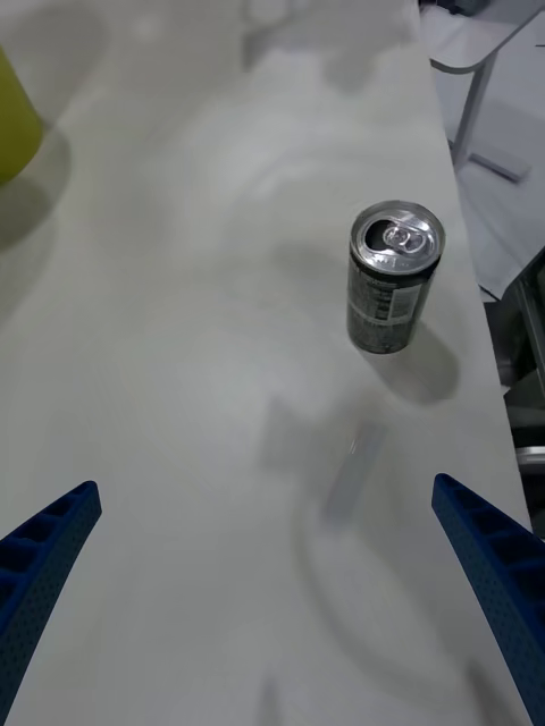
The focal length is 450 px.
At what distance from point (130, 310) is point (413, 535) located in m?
0.279

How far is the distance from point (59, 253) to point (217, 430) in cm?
24.0

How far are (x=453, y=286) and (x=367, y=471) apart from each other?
16.2 cm

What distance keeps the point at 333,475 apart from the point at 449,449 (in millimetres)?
79

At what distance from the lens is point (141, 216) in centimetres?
42.3

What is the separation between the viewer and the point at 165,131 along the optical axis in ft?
1.546

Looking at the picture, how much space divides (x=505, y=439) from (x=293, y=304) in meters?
0.182

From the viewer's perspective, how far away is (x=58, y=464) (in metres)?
0.329

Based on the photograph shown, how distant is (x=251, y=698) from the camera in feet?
0.830

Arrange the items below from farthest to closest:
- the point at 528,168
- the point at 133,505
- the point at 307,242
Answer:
the point at 528,168 > the point at 307,242 > the point at 133,505

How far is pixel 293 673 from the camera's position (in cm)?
25.5

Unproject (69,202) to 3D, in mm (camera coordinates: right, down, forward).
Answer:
(-202, -164, 445)

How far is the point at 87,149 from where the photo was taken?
475 millimetres

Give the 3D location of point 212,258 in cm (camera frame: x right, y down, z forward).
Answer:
(-5.1, -9.4, 39.1)

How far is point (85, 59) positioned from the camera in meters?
0.546

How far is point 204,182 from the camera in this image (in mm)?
431

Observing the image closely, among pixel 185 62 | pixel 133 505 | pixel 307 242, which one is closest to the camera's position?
pixel 133 505

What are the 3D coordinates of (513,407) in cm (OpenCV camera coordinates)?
(34.1, 6.0, 62.3)

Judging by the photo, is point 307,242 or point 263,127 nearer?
point 307,242

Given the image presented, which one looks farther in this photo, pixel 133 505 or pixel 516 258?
pixel 516 258

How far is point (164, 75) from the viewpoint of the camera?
0.512 m

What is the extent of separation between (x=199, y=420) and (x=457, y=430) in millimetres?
181

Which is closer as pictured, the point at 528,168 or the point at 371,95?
the point at 371,95
